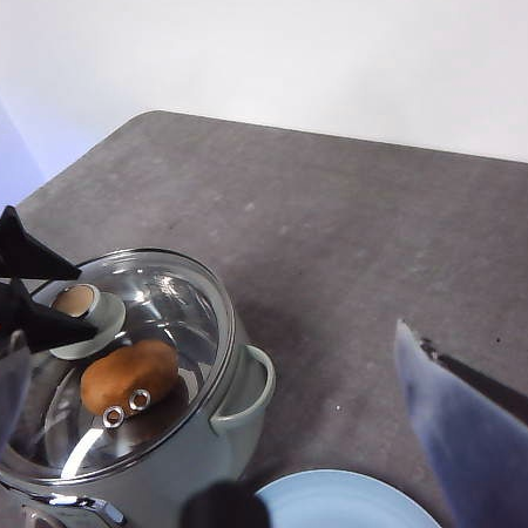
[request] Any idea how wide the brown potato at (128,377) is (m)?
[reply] 0.061 meters
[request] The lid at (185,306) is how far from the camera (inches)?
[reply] 20.9 inches
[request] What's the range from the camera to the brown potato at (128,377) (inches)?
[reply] 18.6 inches
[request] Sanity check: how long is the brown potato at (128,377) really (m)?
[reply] 0.095 meters
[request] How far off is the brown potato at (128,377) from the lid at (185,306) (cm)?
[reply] 9.4 centimeters
